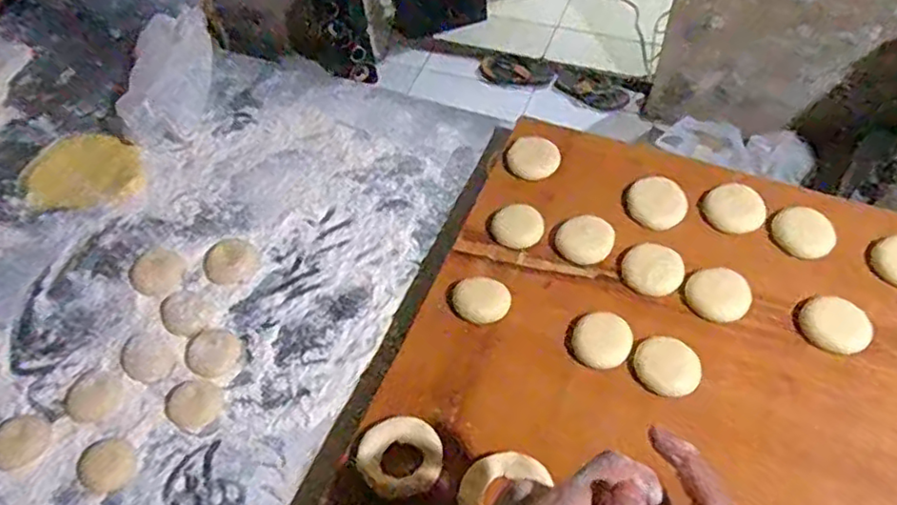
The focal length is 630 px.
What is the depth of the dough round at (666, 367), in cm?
51.9
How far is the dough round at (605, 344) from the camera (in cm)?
53.6
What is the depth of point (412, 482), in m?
0.487
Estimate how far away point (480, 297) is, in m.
0.563
